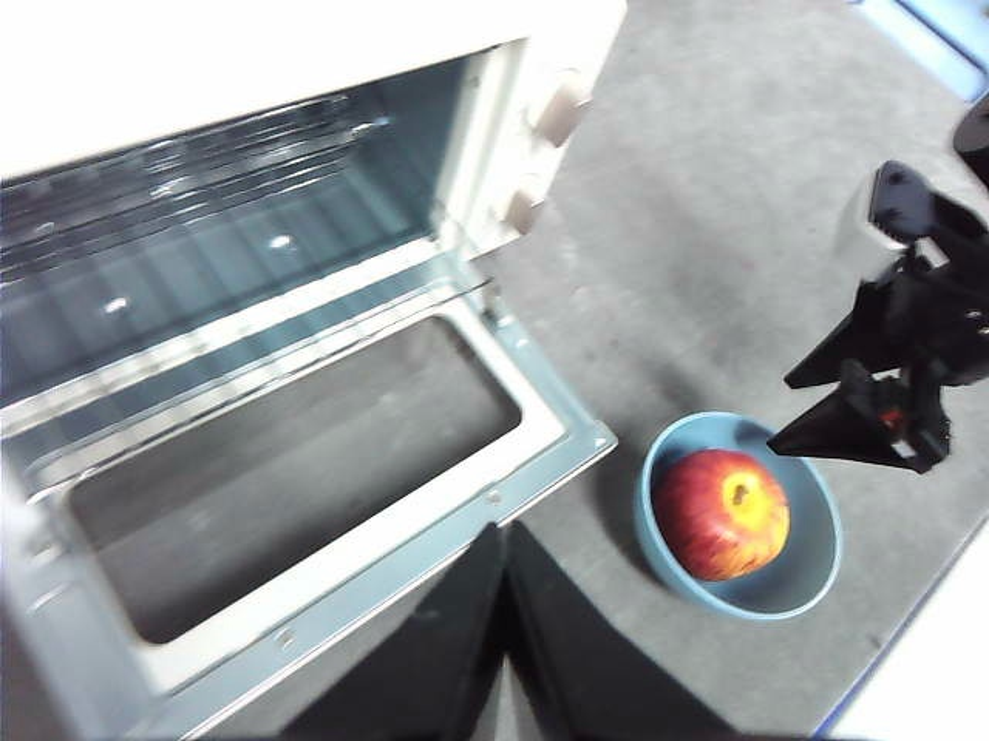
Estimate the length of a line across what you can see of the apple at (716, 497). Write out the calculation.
Actual size: about 7.0 cm
Edge pixels: (696, 453), (749, 571)
Size in pixels = sqrt((749 - 696)^2 + (571 - 453)^2) = 129 px
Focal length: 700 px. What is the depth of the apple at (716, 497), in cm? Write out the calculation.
Distance = focal length * actual size / size in pixels = 700 * 7.0 / 129 = 38.0 cm
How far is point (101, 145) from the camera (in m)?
0.229
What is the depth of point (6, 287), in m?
0.380
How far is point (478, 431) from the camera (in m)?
0.446
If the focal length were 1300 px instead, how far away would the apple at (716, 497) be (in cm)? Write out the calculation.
Distance = focal length * actual size / size in pixels = 1300 * 7.0 / 129 = 70.5 cm
